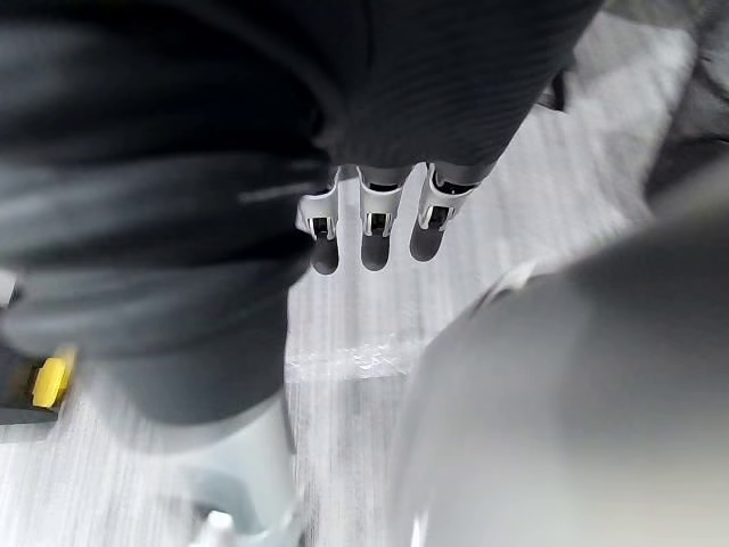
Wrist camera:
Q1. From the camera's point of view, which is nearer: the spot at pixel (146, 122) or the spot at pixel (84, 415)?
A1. The spot at pixel (146, 122) is nearer the lens.

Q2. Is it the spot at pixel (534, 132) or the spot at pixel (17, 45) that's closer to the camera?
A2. The spot at pixel (17, 45) is closer to the camera.

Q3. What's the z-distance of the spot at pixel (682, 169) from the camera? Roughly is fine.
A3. The camera is 533 millimetres from the spot at pixel (682, 169).

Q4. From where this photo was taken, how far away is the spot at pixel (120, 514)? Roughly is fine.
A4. It's about 721 millimetres away.

